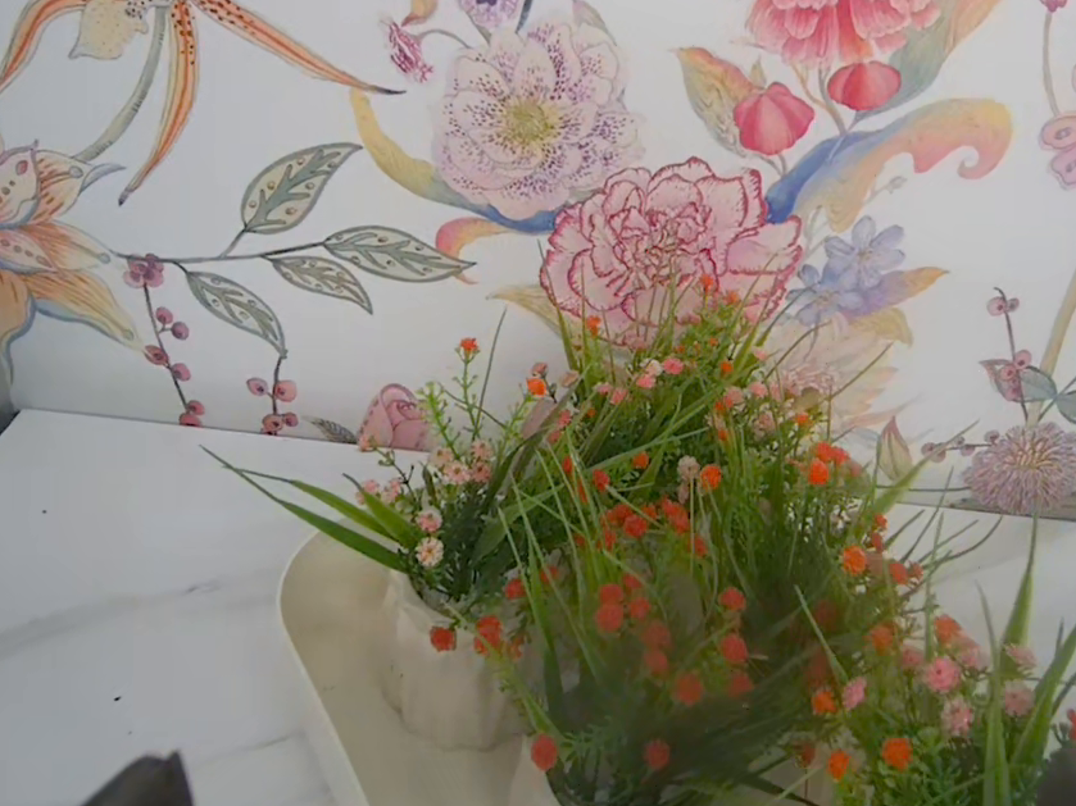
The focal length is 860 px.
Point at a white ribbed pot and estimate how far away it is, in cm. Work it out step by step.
Location: (450, 704)
Opposite edges: (383, 606), (485, 747)
Apparent size = √((485 − 383)² + (747 − 606)²) = 174 px
True size ≈ 8.6 cm
Distance = focal length × true size / apparent size = 860 × 8.6 / 174 = 42.5 cm
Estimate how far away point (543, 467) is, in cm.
35.4
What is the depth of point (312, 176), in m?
0.506
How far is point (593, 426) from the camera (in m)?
0.397
